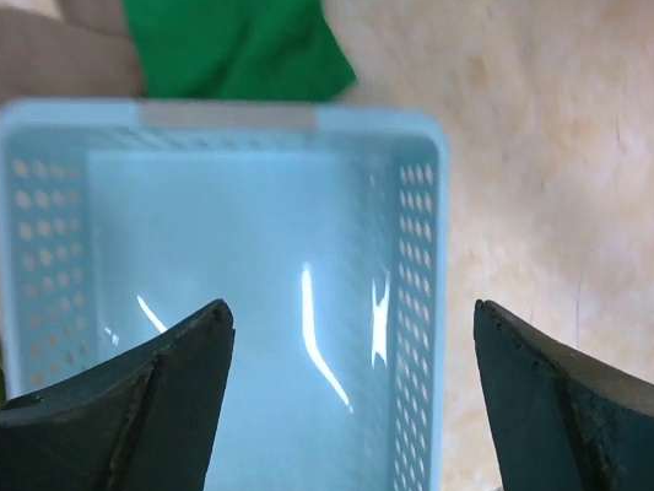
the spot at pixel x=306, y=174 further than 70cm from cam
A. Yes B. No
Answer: B.
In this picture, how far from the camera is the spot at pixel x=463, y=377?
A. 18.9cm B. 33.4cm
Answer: B.
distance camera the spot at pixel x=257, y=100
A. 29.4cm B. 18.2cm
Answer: A.
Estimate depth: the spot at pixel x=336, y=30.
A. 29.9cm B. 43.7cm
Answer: A.
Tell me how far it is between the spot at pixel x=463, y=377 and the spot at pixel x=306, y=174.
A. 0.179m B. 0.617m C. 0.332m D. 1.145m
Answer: A.
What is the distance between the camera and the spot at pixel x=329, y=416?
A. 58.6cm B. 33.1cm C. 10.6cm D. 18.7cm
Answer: B.
